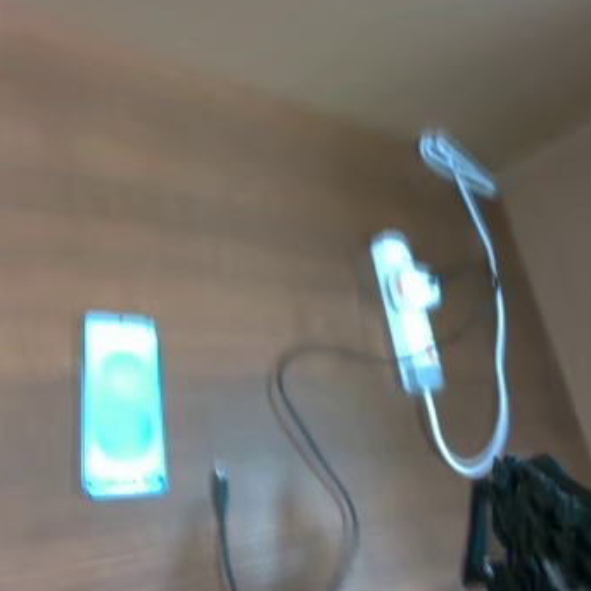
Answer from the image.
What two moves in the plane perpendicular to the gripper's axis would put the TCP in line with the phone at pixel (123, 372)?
The gripper should go 4.2 inches left and 8.4 inches down.
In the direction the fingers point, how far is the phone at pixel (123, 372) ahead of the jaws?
About 13.1 inches, forward only.
